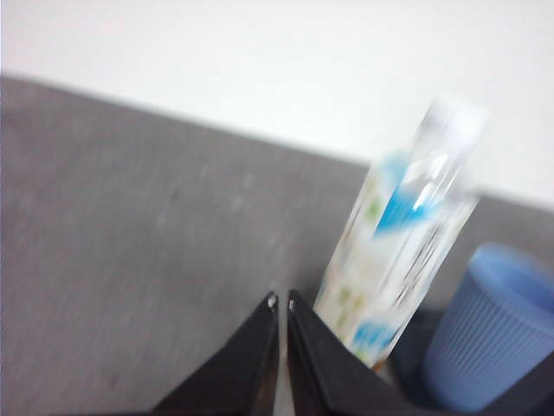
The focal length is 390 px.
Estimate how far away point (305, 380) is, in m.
0.085
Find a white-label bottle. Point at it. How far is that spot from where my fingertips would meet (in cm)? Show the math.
Where the fingertips would meet: pixel (286, 302), depth ~ 12.3 cm
White-label bottle: pixel (400, 238), depth ~ 22.1 cm
Ahead = object depth - fingertip depth = 22.1 - 12.3 = 9.8 cm
Right of the fingertips ~ 6.5 cm
Down from the fingertips ~ -1.3 cm
Distance = sqrt(ahead**2 + right**2 + down**2) = sqrt(9.8**2 + 6.5**2 + (-1.3)**2) = 11.8 cm
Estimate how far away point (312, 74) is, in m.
0.686
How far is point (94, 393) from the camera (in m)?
0.248
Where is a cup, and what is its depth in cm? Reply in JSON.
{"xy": [491, 341], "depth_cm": 28.6}
